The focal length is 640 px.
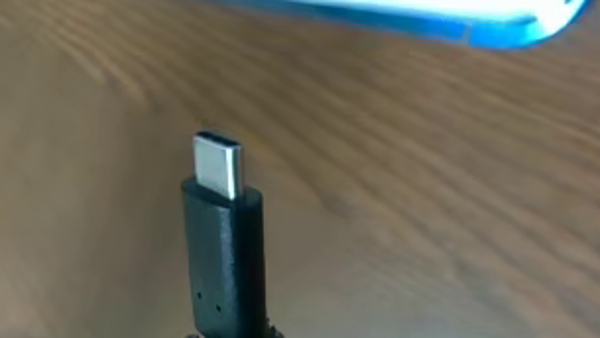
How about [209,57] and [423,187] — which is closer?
[423,187]

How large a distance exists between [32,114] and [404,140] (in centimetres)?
33.6

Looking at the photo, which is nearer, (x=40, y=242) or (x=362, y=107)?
(x=362, y=107)

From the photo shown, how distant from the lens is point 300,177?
1.213ft

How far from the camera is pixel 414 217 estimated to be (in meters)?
0.330

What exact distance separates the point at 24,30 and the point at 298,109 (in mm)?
322

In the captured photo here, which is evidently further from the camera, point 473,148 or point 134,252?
point 134,252

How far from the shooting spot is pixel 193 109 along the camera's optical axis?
425mm

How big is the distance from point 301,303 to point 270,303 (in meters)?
0.020

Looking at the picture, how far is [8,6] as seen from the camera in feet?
1.915

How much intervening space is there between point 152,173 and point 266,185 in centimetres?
9.7

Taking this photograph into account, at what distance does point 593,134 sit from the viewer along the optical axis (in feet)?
0.978

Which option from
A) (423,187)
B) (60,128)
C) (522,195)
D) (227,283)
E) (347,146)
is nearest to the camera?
(227,283)

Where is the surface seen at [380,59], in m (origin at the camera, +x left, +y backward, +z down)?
(-0.043, -0.361, -0.061)

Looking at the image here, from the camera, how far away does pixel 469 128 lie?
32.7 centimetres

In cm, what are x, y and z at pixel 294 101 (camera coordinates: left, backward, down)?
(0.5, -38.5, -4.1)

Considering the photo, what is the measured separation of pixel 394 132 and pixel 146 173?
18.0cm

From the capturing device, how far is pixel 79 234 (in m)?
0.457

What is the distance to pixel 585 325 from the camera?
0.929 ft

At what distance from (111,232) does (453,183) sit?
0.791 feet

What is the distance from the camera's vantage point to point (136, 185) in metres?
0.437

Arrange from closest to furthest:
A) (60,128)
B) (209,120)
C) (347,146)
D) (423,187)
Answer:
(423,187), (347,146), (209,120), (60,128)

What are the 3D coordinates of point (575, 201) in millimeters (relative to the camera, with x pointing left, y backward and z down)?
(-118, -295, 14)
